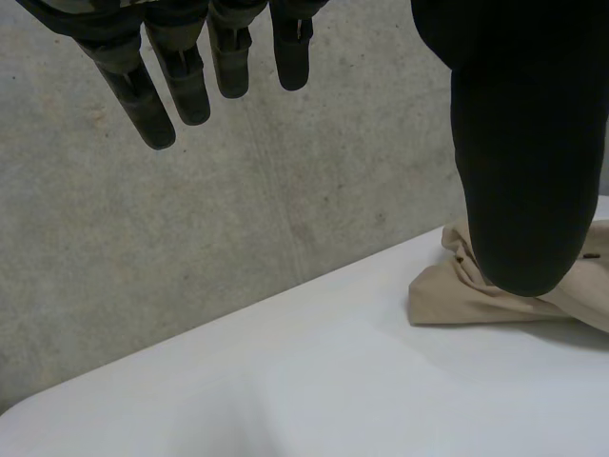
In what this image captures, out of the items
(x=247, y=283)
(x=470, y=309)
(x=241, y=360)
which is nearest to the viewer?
(x=470, y=309)

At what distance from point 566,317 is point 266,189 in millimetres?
510

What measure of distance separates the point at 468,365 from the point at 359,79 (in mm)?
564

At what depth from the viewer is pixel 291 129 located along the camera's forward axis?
71.5 centimetres

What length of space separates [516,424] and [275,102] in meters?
0.602

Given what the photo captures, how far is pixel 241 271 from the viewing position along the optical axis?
72.8 centimetres

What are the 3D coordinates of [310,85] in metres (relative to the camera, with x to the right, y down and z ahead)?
(0.010, -0.279, 0.711)

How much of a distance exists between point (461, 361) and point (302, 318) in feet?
0.941

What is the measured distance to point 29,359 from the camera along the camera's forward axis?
622mm

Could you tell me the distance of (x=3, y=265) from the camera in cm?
58.6

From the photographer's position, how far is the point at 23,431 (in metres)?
0.534

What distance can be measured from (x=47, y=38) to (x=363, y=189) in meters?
0.597

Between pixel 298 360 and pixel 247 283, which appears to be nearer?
pixel 298 360

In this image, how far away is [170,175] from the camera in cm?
65.2

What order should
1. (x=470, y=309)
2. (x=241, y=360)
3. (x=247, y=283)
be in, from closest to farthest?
(x=470, y=309) < (x=241, y=360) < (x=247, y=283)

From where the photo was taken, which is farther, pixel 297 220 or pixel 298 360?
pixel 297 220

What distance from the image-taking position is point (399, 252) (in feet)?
2.619

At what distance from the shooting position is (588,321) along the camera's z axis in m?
0.376

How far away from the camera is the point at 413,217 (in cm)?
85.1

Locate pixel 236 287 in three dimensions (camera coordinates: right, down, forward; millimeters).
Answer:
(-135, 108, 730)

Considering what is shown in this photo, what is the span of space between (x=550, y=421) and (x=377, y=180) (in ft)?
1.794

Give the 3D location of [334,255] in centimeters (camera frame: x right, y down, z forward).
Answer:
(6.2, 5.1, 79.5)

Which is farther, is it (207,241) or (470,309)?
(207,241)
